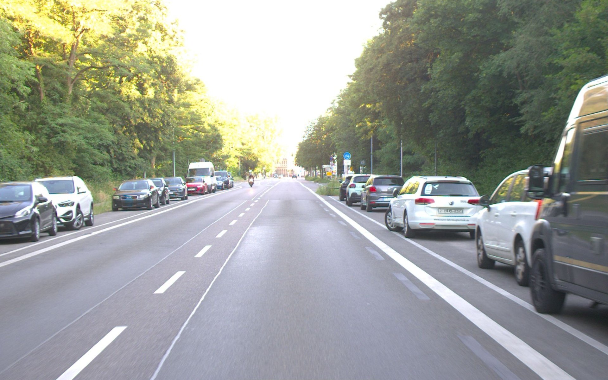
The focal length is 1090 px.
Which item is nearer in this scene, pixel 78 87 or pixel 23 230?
pixel 23 230

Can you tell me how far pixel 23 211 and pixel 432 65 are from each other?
106 ft

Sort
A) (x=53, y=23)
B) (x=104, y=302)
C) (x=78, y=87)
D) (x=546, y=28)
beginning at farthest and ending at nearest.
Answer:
(x=78, y=87), (x=53, y=23), (x=546, y=28), (x=104, y=302)

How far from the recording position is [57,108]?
68.3 meters

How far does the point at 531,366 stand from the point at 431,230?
637 inches

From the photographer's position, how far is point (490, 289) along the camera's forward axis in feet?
47.3

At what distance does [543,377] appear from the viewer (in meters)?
8.26

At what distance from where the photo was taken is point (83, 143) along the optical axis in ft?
232

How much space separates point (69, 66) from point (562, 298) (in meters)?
67.0

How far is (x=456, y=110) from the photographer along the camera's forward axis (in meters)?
51.8

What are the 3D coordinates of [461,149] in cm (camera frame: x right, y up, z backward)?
(947, 215, -6452)

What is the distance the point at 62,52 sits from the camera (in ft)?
245

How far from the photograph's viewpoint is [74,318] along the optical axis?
38.3 feet

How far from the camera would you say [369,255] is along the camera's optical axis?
65.0 feet

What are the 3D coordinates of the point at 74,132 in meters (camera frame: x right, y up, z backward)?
(-14.14, 3.31, -67.42)

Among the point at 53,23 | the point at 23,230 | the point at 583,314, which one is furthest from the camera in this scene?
the point at 53,23

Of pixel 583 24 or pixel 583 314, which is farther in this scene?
pixel 583 24

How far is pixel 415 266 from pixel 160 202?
32487mm

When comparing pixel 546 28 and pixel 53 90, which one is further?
pixel 53 90

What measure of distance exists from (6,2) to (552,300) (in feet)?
159

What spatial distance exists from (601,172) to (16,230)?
61.5 ft

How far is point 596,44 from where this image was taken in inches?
1340

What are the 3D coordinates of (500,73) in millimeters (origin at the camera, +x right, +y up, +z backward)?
(7601, 4281, -41471)
